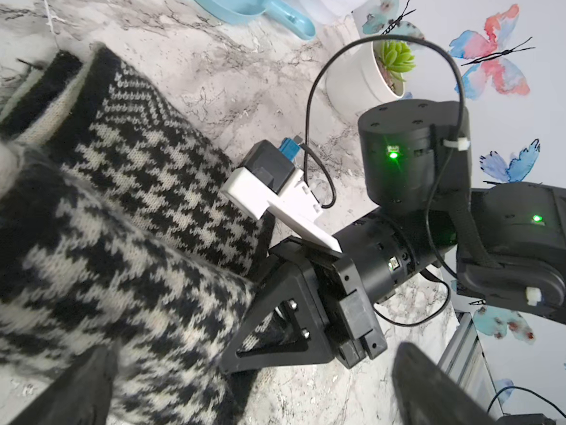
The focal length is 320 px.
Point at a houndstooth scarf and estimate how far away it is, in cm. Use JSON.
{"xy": [46, 257], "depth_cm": 13.0}
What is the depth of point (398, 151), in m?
0.194
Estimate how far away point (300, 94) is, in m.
0.459
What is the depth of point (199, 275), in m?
0.178
